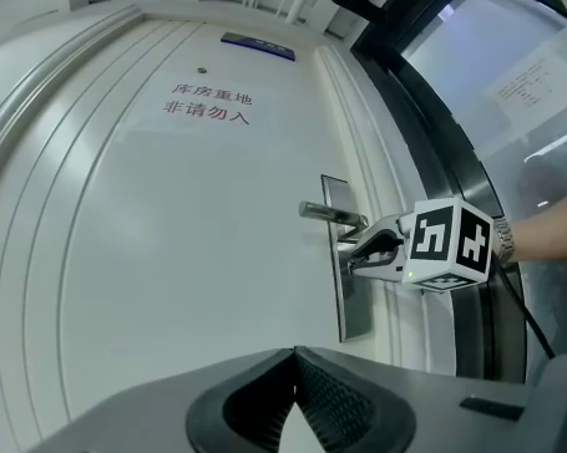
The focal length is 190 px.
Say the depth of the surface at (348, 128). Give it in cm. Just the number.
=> 47.8
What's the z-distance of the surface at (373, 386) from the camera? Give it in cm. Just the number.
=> 5.1
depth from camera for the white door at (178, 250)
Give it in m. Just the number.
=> 0.249
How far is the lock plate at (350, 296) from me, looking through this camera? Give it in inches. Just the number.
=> 12.0
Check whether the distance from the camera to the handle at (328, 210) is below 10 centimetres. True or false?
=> false
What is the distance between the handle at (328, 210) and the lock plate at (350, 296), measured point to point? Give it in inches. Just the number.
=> 6.2
